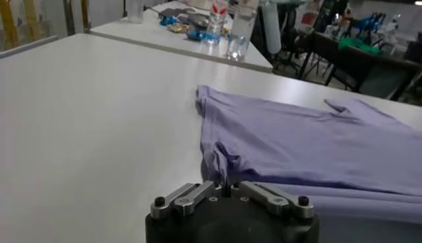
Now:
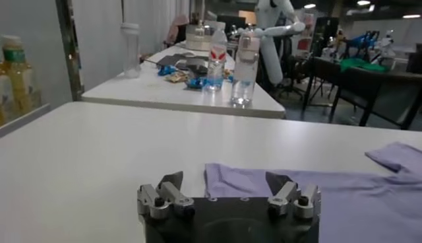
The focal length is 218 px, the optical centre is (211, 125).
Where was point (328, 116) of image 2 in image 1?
hidden
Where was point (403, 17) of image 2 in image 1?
[415, 3]
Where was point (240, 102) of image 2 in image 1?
[234, 56]
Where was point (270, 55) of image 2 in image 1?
[271, 21]
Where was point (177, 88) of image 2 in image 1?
[178, 38]
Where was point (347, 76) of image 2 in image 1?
[342, 54]
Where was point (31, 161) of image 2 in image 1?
[57, 70]
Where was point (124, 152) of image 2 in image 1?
[133, 75]
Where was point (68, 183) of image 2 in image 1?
[91, 87]
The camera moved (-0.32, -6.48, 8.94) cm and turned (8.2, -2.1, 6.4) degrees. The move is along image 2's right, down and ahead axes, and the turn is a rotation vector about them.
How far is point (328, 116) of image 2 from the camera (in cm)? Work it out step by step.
Same point in image 1: hidden, so can't triangulate
Depth by eye ≈ 303.8 cm
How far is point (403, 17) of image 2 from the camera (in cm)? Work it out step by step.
Same point in image 1: (415, 3)
Lens distortion: small
Without the rotation = (415, 3) rotated by (-8.2, 2.1, -6.4) degrees = (402, 17)
Parallax in x = 402 - 403 = -1 px, too small to triangulate
Depth by eye ≈ 598.3 cm
